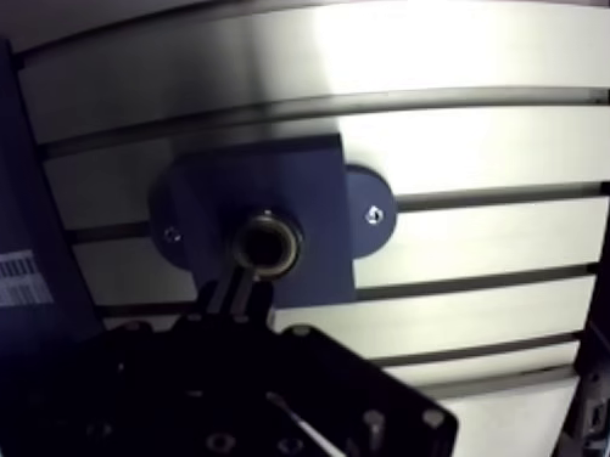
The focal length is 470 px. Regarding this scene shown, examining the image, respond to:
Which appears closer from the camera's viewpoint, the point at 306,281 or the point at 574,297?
the point at 306,281

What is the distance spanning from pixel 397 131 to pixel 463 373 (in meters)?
0.157

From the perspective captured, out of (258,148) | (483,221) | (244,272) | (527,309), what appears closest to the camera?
(244,272)

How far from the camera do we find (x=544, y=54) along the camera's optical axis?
0.599 feet

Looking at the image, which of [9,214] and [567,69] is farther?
[9,214]

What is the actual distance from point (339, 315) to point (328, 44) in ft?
0.458

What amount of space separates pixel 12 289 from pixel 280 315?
0.167 meters

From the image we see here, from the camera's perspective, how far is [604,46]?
0.177m

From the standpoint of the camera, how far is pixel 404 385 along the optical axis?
10.5cm

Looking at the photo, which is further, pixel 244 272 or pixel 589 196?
pixel 589 196

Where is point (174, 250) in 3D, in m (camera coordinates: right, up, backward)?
(-0.064, -0.011, -0.223)

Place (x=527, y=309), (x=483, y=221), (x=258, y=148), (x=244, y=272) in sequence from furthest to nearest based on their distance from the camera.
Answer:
(x=527, y=309), (x=483, y=221), (x=258, y=148), (x=244, y=272)

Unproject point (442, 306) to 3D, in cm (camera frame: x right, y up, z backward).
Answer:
(7.5, -4.3, -24.5)

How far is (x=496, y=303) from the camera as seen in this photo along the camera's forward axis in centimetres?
24.2

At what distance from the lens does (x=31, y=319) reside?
0.253 metres

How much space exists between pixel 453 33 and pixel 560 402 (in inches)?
9.41

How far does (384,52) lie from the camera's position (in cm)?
18.8

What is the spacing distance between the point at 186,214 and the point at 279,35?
86 mm

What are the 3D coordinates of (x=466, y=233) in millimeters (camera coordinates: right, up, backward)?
(81, -3, -225)

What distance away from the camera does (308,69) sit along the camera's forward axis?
19.3 centimetres

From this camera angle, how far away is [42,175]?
0.215m

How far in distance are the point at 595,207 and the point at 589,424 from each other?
168mm

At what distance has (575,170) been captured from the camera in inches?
8.10
